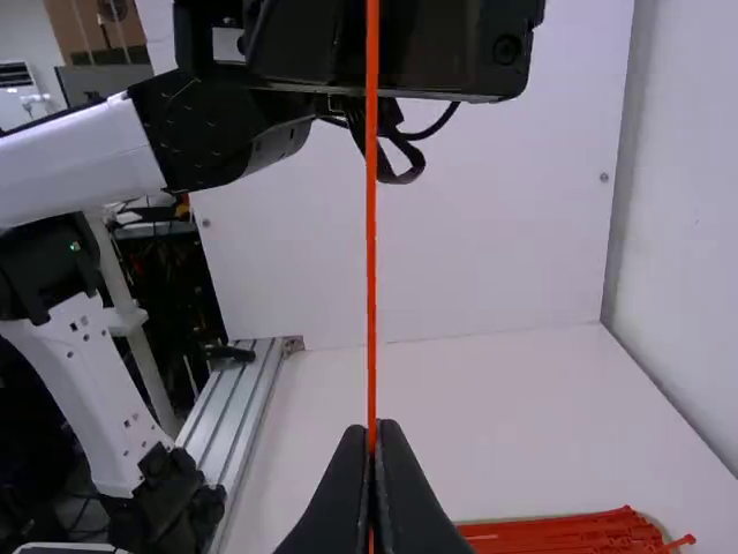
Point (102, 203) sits 269 mm from the camera.
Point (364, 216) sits 836 mm from the camera.
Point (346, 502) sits 62 mm from the camera.
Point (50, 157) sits 264 mm from the camera.
